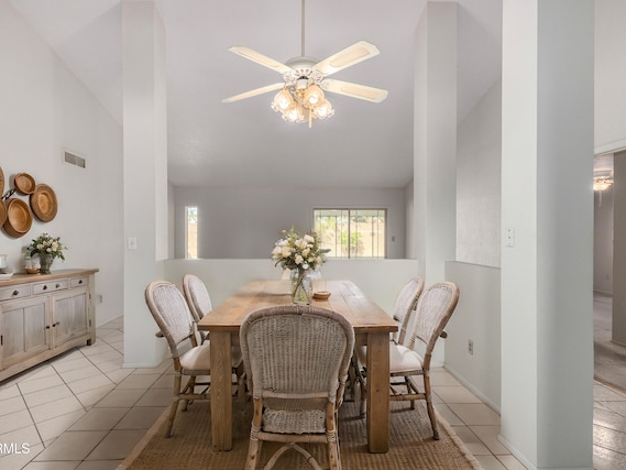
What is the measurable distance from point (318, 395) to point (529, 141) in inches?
65.0

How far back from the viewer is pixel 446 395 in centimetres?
288

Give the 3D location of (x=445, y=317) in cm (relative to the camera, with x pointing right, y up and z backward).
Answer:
(73, -46, -211)

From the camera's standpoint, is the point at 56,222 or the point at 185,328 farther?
the point at 56,222

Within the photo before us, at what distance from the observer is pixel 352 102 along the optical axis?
541cm

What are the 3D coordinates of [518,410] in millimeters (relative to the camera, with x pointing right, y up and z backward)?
(1096, -934, -2037)

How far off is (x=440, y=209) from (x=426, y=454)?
2.24 meters

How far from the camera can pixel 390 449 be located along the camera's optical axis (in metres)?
2.09

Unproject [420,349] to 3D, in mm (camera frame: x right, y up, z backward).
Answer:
(1072, -1142, -3779)

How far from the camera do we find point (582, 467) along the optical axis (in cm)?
190

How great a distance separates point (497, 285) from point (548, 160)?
3.18ft

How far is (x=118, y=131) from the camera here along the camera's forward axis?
582 centimetres

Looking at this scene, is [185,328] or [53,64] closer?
[185,328]

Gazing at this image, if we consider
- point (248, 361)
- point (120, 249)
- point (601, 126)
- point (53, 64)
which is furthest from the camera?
point (120, 249)

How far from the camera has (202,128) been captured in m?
5.90

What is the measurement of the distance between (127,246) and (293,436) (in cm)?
263

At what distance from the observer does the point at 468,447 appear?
217cm

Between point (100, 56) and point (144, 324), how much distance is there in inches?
124

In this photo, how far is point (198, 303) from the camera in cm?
268

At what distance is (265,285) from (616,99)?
11.3 ft

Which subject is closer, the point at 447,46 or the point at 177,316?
the point at 177,316

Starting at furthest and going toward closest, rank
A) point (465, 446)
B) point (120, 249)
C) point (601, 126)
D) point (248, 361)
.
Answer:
point (120, 249), point (601, 126), point (465, 446), point (248, 361)

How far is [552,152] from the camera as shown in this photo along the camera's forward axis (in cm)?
193
